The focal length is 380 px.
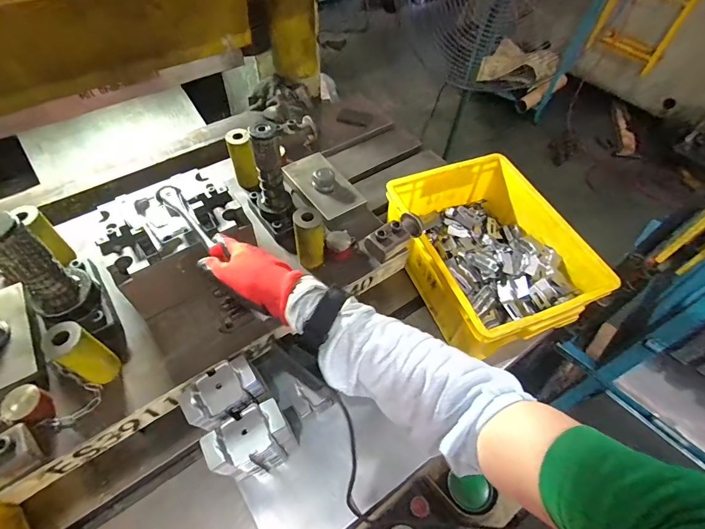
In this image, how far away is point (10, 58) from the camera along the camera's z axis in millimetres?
236

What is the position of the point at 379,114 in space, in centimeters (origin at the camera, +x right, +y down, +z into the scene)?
(7.7, -43.4, 110.5)

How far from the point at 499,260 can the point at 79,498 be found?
0.71 meters

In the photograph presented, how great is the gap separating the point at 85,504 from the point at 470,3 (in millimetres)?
2845

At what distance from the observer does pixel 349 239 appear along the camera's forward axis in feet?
1.94

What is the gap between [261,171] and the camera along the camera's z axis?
55.4 centimetres

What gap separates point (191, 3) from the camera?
271 millimetres

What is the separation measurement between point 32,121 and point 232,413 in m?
1.09

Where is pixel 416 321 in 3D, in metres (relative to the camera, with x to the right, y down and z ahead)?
(0.121, 0.107, 0.720)

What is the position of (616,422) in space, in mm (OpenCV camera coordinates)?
(623, 373, 907)

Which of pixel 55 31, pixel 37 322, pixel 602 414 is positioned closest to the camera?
pixel 55 31

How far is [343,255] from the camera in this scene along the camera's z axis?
59.1 centimetres

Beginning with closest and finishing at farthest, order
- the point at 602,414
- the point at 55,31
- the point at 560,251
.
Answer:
1. the point at 55,31
2. the point at 560,251
3. the point at 602,414

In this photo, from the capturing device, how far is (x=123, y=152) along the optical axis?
864 mm

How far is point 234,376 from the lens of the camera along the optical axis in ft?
1.58

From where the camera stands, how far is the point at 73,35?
0.807 ft

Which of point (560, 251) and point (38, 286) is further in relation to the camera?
point (560, 251)

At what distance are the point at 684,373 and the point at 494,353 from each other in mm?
669

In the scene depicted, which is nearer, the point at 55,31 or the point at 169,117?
the point at 55,31

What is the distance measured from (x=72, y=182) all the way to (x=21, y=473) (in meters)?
0.57

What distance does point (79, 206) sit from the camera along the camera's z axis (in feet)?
2.50

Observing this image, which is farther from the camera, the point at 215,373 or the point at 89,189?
the point at 89,189

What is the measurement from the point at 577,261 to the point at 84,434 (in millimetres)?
759
